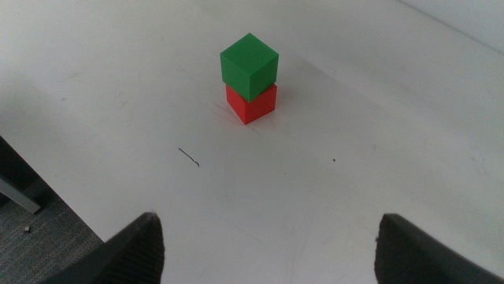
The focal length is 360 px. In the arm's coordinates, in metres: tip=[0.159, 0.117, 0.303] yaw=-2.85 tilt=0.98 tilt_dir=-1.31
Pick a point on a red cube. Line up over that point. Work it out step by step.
Red cube: pixel (253, 106)
Spot straight below the gripper: below the image
Error right in the image ≈ 0.004 m
Error up in the image ≈ 0.265 m
Image right, in the arm's axes = (cos(yaw), sin(yaw)) = (cos(-2.85), sin(-2.85)) = (-0.958, -0.287)
Image up, in the arm's axes = (-sin(yaw), cos(yaw)) = (0.287, -0.958)
Move = error right × image right + error up × image up = 0.004 × (-0.958, -0.287) + 0.265 × (0.287, -0.958) = (0.072, -0.255) m
New position = tip + move = (0.159, 0.117) + (0.072, -0.255) = (0.231, -0.138) m
Length of the move = √(0.072² + (-0.255)²) = 0.265 m
Already lined up (within 0.02 m)? 0.265 ≥ 0.02, so no
